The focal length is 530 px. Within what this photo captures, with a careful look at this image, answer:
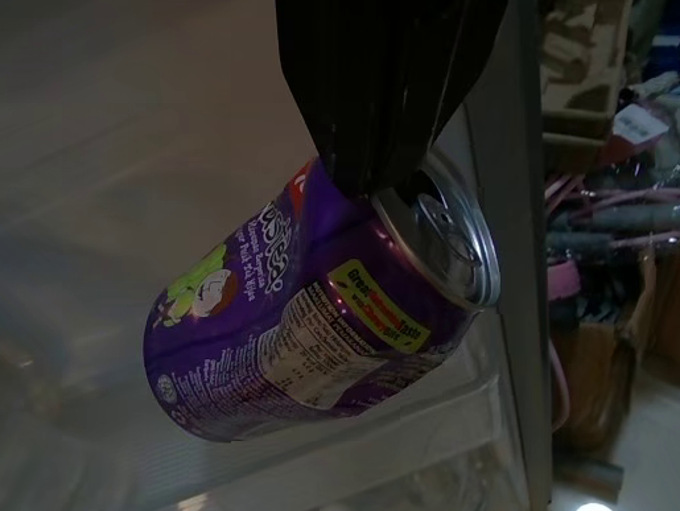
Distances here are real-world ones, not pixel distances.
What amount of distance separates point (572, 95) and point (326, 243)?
20.26 inches

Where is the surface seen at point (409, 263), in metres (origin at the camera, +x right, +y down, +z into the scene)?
(0.013, 0.002, 0.101)

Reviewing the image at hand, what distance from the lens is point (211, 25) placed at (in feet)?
0.481

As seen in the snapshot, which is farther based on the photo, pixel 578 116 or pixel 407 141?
pixel 578 116

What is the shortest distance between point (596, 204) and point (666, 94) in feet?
0.542

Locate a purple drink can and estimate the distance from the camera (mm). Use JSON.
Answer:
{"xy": [317, 317], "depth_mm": 110}

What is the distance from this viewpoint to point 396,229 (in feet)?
0.327

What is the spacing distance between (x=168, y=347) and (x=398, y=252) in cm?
8.9

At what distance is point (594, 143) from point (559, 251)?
0.375 ft

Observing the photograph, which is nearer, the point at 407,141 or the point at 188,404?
the point at 407,141

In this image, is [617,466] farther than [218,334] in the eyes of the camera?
Yes

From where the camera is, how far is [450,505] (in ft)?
1.137

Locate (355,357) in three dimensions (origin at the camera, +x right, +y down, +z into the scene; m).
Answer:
(0.003, 0.022, 0.113)

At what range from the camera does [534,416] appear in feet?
1.188

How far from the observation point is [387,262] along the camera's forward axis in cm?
10.1

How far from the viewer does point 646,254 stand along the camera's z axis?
20.51 inches

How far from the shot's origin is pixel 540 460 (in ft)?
1.450

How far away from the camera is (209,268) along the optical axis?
155 millimetres
